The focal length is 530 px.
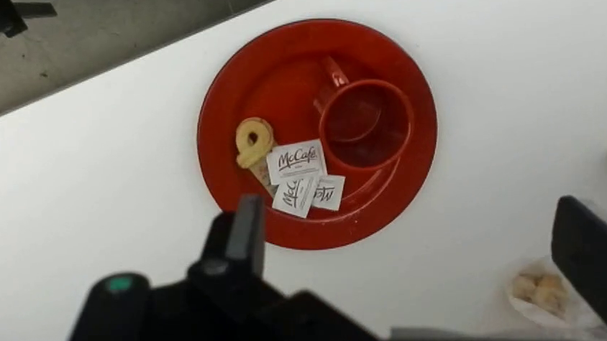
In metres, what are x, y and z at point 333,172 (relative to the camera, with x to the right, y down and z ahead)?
(0.034, 0.002, 0.610)

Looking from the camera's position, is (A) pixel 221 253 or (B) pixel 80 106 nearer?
(A) pixel 221 253

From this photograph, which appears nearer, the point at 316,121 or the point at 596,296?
the point at 596,296

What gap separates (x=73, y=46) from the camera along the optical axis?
4.805 feet

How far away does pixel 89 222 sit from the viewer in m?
0.60

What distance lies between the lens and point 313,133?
595 millimetres

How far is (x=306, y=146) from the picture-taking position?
23.35 inches

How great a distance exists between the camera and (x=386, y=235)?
25.74 inches

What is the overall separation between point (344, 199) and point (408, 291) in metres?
0.16

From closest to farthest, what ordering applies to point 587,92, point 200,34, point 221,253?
point 221,253 → point 200,34 → point 587,92

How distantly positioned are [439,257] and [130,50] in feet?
3.79

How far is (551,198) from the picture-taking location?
0.67 meters

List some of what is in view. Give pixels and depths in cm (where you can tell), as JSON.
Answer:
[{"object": "cup", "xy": [367, 126], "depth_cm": 59.5}, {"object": "plate", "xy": [313, 235], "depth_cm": 62.4}, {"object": "ring-shaped cookie", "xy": [254, 138]}]

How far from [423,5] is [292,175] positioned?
235 mm

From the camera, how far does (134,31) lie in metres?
1.48

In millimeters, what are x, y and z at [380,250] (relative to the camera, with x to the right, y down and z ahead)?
(96, 99, 660)

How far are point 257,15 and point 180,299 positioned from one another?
0.47 m

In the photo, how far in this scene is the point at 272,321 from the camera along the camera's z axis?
0.09 metres
